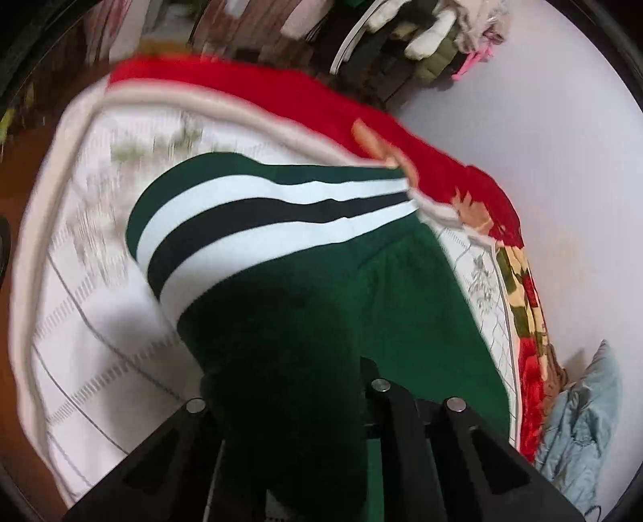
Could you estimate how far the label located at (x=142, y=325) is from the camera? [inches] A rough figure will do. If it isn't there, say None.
None

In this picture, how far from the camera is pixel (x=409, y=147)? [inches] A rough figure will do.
16

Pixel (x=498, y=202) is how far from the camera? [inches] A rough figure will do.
29

